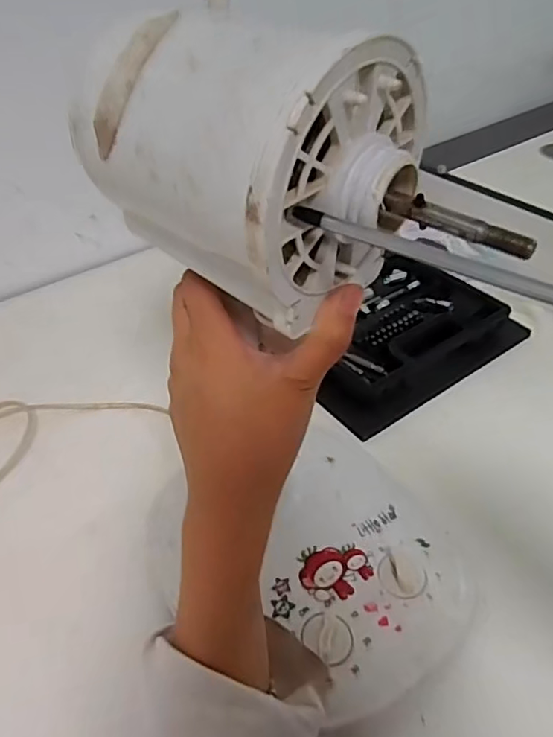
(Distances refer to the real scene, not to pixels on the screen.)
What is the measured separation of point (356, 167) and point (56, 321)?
572 mm

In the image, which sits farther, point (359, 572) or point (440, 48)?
point (440, 48)

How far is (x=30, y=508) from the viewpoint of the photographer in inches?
18.18

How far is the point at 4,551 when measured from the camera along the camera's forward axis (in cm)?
44.0

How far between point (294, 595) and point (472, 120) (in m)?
1.472

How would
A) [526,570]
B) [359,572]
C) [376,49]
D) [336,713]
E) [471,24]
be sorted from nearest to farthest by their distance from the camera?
[376,49] < [336,713] < [359,572] < [526,570] < [471,24]

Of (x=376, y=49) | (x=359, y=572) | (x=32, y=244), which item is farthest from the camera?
(x=32, y=244)

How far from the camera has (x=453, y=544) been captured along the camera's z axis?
394 mm

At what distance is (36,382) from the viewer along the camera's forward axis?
0.607 m

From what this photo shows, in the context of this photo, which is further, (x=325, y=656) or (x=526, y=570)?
(x=526, y=570)

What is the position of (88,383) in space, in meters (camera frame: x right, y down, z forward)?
(-0.204, 0.015, 0.598)

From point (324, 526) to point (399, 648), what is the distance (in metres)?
0.089

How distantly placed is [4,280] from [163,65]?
56.1 cm

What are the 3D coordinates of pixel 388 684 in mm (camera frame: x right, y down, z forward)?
(64, 181, 331)

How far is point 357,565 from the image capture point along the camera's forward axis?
37.7cm

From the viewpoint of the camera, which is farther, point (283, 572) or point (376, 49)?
point (283, 572)

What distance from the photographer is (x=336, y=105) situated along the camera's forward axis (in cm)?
18.3

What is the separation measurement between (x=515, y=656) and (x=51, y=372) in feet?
1.675

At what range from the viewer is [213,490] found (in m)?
0.252

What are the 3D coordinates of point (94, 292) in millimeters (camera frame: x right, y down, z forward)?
(-236, -98, 709)

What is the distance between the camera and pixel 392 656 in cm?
33.9

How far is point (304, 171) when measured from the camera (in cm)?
18.8

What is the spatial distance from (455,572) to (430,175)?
20.49 inches
